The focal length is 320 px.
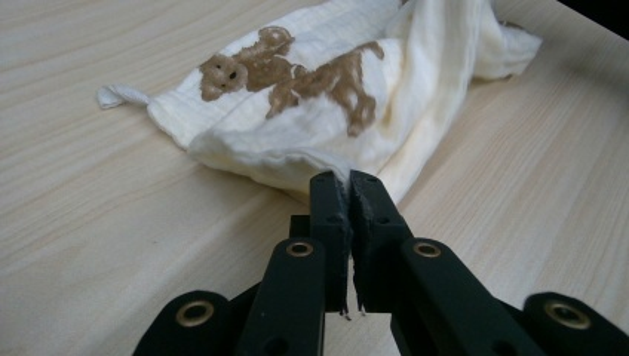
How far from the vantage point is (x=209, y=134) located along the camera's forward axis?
14.1 centimetres

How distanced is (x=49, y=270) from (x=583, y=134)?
30.7 centimetres

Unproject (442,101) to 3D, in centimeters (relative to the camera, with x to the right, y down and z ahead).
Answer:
(7.0, -4.2, 17.5)

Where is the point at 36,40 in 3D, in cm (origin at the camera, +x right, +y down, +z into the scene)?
(-15.8, -7.8, 18.1)

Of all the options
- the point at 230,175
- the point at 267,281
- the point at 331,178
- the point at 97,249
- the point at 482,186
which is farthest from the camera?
the point at 482,186

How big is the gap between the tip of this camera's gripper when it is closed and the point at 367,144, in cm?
4.4

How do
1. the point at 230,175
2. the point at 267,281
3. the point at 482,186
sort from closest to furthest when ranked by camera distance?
the point at 267,281 → the point at 230,175 → the point at 482,186

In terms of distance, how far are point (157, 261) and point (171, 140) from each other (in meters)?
0.062

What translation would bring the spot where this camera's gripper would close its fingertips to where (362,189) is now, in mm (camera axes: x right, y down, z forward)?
(5, -4, -19)

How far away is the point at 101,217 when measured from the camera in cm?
13.8

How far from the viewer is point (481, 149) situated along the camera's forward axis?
194 mm

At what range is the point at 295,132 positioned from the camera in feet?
0.443

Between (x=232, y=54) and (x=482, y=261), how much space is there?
0.183 meters

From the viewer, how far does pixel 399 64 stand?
0.173 meters

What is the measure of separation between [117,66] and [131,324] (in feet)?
0.461

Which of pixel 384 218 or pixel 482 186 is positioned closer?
pixel 384 218

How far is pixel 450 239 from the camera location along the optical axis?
0.160m

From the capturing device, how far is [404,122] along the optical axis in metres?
0.161

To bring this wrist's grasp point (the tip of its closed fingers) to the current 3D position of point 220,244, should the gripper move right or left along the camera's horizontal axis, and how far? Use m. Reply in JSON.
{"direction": "left", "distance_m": 0.051}

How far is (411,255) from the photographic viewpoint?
7.0 centimetres

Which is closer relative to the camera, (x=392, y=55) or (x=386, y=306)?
(x=386, y=306)

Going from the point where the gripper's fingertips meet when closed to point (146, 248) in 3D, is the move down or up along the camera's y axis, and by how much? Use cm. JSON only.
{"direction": "down", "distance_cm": 2.2}

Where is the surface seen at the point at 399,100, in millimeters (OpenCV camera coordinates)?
(43, -40, 163)

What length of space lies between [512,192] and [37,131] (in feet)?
0.815

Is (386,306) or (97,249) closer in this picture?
(386,306)

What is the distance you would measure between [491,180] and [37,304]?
219 millimetres

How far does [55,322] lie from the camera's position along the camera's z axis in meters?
0.117
